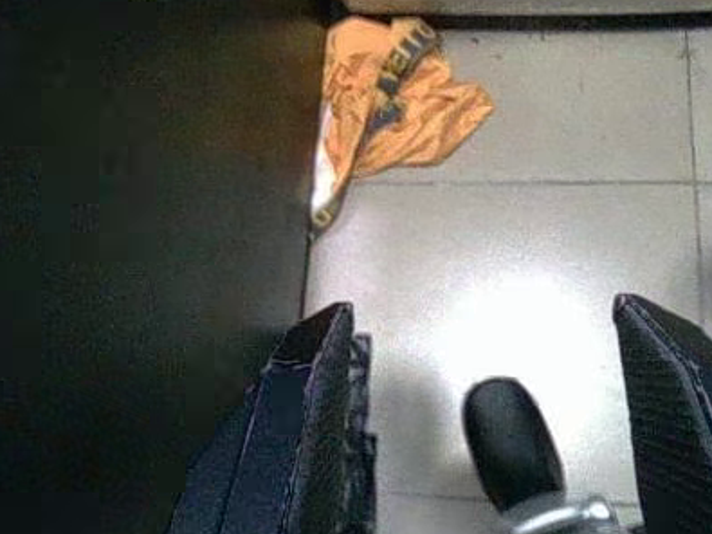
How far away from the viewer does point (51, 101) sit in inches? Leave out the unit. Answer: 11.3
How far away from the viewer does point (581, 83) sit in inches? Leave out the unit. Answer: 27.2
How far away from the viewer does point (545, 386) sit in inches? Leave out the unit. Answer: 25.9
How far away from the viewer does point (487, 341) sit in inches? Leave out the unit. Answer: 26.4
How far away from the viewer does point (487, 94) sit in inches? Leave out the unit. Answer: 27.4
